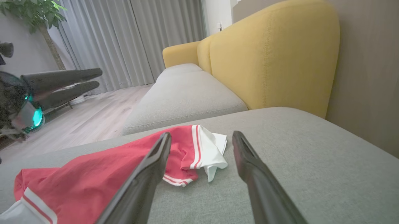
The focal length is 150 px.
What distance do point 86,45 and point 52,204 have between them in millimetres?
4022

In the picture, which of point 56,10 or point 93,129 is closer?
point 93,129

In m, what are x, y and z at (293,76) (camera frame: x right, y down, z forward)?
(0.333, -0.173, 0.541)

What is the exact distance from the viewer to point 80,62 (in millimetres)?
3223

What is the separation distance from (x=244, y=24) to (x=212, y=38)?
2.853ft

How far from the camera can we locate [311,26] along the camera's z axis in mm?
477

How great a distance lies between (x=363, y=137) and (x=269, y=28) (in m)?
0.498

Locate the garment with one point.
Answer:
[93, 180]

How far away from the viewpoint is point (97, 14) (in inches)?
115.74

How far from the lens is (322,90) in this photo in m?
0.574

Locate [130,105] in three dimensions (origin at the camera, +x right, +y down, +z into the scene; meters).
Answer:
(-0.987, -0.273, 2.165)

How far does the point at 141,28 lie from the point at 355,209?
3892 mm

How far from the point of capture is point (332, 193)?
20.1 centimetres

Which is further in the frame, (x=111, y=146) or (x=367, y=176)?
(x=111, y=146)

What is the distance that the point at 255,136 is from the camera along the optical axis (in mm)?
337

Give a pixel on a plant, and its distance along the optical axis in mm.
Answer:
(34, 15), 2192 mm

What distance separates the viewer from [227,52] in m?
0.908

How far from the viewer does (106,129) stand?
4.955ft

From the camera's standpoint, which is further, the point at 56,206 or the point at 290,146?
the point at 290,146
